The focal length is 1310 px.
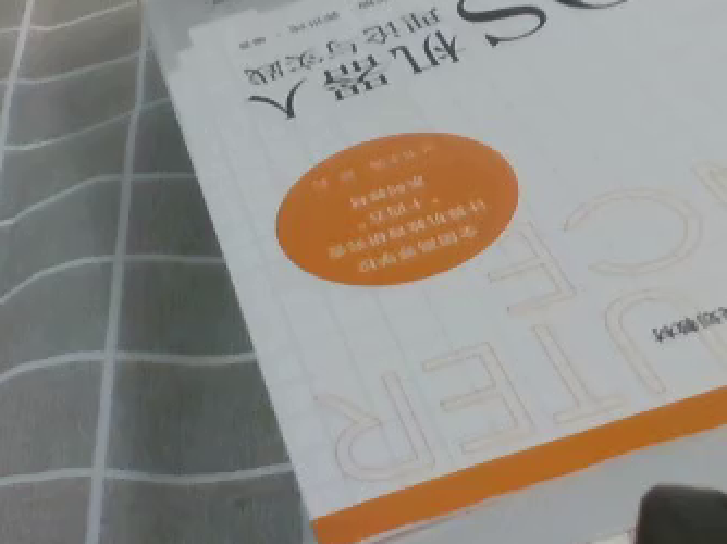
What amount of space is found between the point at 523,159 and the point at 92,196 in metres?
0.148

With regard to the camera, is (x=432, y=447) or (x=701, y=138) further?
(x=701, y=138)

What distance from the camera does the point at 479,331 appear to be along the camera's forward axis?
25.1 centimetres

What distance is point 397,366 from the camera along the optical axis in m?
0.248

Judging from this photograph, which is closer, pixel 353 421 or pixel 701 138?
pixel 353 421

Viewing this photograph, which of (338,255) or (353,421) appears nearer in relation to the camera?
(353,421)

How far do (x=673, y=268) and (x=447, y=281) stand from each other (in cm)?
4.2

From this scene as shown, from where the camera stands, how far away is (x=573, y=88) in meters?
0.302

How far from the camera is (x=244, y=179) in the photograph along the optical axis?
29.9 centimetres

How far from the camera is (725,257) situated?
254 mm

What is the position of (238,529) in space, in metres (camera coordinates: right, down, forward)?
(-0.027, 0.056, 0.284)

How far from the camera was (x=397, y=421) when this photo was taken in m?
0.238

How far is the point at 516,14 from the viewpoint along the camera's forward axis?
0.328 m

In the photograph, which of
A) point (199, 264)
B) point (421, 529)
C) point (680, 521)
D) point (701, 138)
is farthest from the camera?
point (199, 264)

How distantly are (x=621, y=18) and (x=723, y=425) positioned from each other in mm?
125

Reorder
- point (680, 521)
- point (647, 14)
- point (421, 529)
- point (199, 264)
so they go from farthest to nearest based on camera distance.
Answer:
point (199, 264)
point (647, 14)
point (421, 529)
point (680, 521)

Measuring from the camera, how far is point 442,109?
0.999 feet

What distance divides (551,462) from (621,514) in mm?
17

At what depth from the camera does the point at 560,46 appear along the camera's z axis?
0.315 m

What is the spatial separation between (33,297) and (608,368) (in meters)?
0.175

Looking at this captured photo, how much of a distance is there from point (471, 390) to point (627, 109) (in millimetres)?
85

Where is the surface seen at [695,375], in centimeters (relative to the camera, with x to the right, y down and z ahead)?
(5.7, 1.8, 23.5)

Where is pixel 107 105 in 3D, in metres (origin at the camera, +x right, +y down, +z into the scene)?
(-0.082, -0.054, 0.419)
